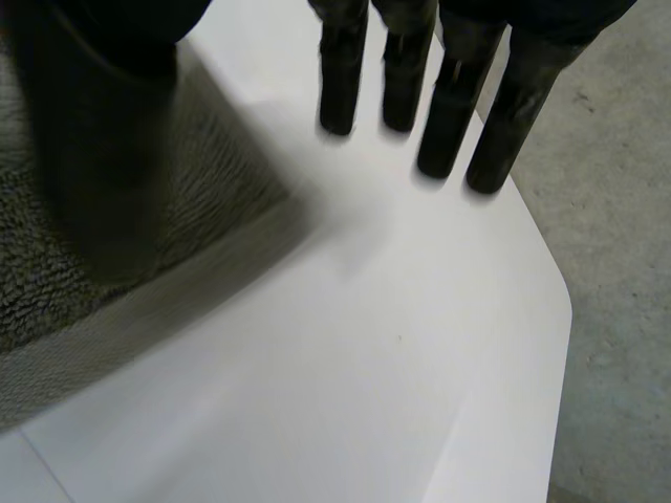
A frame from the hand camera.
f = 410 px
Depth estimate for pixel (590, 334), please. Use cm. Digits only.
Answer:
57.5
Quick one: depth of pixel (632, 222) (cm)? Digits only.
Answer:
48.9
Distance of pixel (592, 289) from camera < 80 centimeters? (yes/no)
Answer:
yes
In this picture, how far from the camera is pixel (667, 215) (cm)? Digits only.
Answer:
46.7
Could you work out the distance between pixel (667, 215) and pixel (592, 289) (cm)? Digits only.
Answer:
12.8
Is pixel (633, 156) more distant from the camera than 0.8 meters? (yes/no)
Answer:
no
